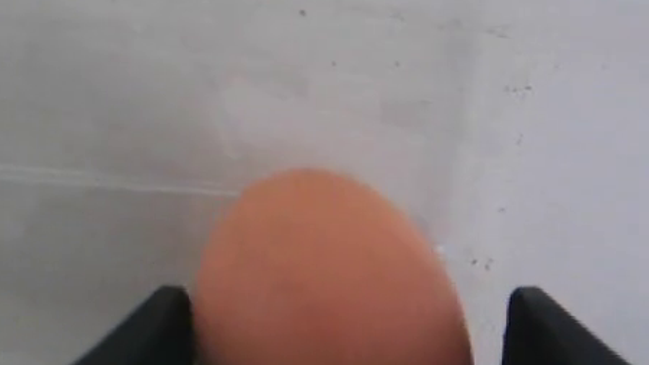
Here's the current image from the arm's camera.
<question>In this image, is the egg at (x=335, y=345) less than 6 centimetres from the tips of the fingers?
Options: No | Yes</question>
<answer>Yes</answer>
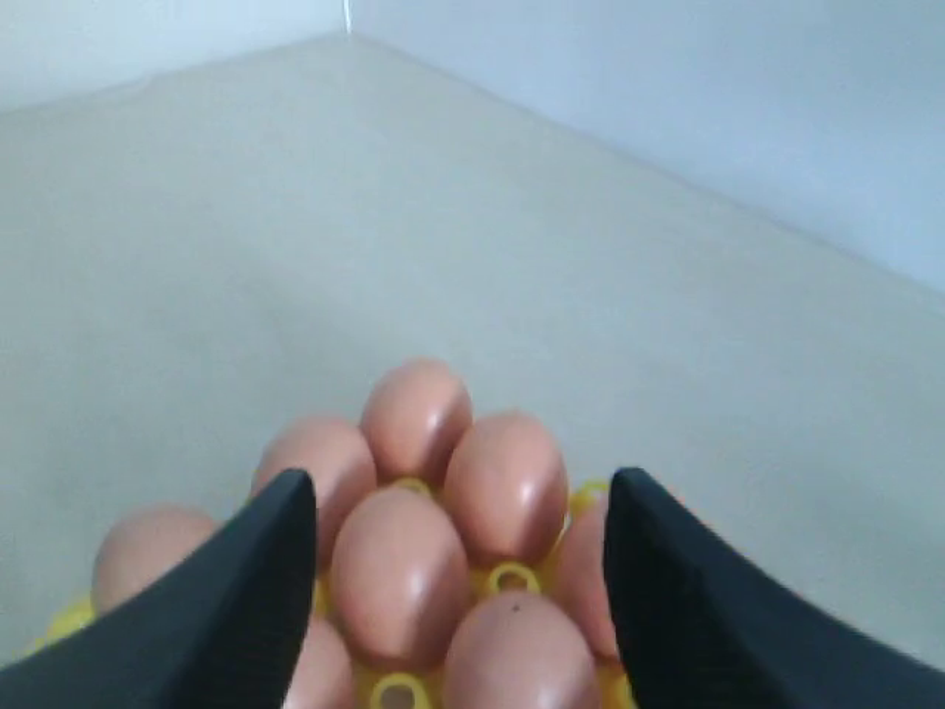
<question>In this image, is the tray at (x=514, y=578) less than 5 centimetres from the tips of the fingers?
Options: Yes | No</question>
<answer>No</answer>
